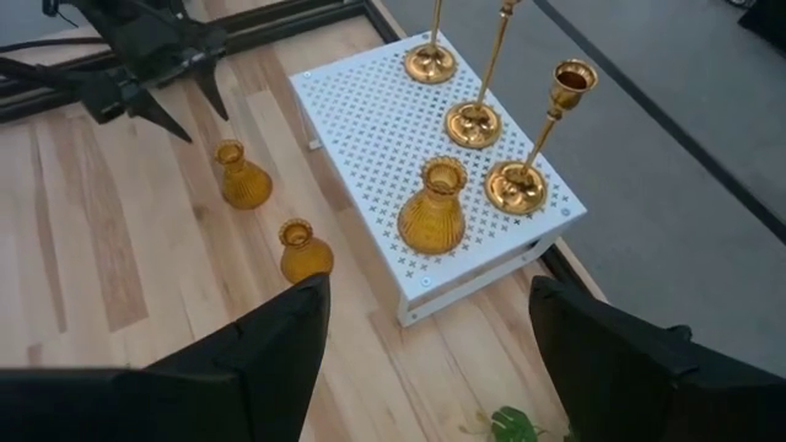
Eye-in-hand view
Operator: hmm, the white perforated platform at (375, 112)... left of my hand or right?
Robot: Left.
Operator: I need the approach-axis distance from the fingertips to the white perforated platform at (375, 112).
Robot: Around 0.395m forward.
